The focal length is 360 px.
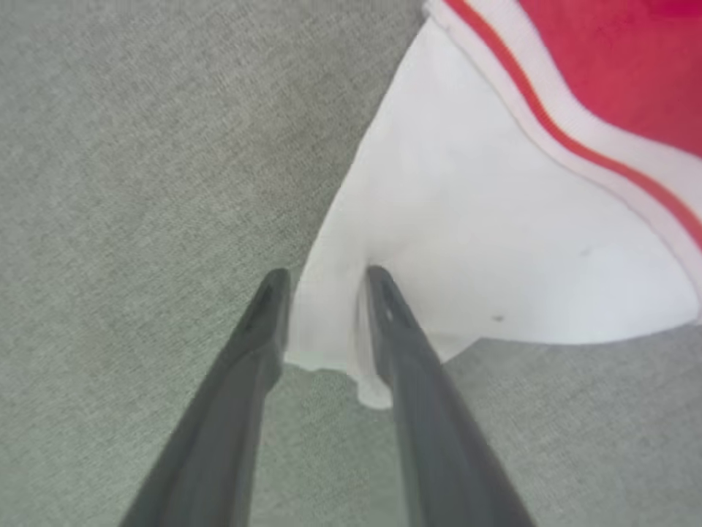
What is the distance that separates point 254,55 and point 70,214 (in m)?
0.09

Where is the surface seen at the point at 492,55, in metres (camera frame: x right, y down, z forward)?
(0.045, -0.066, 0.110)

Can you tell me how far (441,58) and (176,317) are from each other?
0.420ft

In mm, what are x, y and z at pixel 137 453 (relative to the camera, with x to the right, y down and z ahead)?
(-84, 75, 138)

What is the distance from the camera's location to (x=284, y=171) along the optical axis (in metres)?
0.12

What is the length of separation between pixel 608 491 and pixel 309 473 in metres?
0.12

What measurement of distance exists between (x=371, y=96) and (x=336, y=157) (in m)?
0.02

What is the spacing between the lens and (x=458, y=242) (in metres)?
0.12

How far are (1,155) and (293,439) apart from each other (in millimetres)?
155

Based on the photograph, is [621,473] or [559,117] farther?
[621,473]

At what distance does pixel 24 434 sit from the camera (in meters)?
0.14

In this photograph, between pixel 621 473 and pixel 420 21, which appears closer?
pixel 420 21

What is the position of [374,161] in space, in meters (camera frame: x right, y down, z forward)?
(0.008, -0.034, 0.118)

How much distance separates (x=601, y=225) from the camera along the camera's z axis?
112mm

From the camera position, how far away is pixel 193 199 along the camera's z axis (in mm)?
123

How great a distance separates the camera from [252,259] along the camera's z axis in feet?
0.41

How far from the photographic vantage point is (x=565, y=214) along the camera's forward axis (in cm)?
11.5

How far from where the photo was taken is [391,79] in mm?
114

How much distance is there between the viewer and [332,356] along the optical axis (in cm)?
12.0

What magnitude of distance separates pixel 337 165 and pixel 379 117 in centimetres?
2.1
